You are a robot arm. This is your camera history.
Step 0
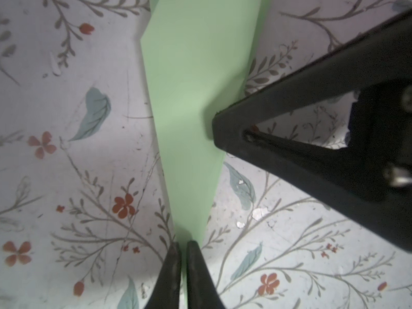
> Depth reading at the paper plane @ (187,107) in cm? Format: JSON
{"result_cm": 9.3}
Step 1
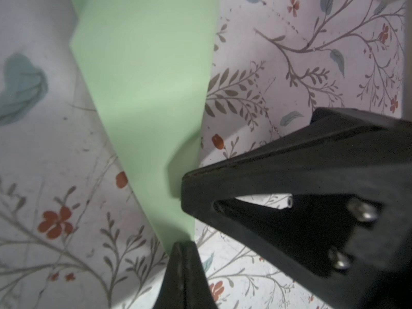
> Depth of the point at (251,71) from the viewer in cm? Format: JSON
{"result_cm": 10.5}
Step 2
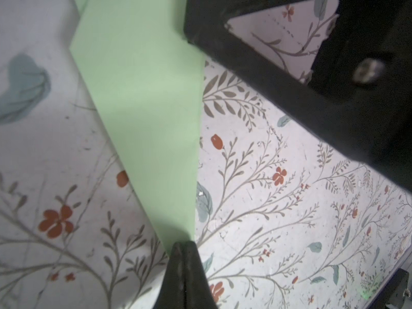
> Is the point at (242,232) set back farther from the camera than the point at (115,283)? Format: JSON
{"result": true}
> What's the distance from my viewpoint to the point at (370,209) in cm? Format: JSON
{"result_cm": 23.7}
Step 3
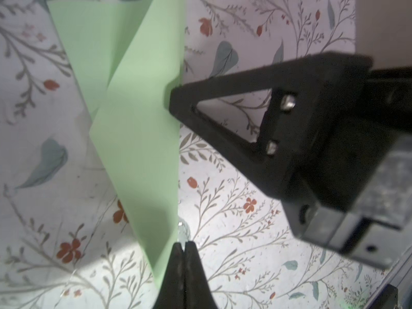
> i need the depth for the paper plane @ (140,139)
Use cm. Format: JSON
{"result_cm": 10.4}
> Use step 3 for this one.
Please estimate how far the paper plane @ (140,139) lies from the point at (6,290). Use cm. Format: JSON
{"result_cm": 9.9}
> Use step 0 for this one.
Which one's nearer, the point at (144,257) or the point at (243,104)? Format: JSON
{"result": "point at (243,104)"}
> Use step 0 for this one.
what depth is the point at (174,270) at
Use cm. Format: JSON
{"result_cm": 7.1}
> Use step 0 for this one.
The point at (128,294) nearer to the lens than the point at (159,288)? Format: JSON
{"result": false}
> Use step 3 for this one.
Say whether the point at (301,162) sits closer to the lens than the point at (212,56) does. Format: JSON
{"result": true}
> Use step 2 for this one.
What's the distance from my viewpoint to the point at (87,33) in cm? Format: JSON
{"result_cm": 6.1}
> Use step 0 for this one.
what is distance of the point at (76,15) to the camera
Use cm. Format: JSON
{"result_cm": 7.5}
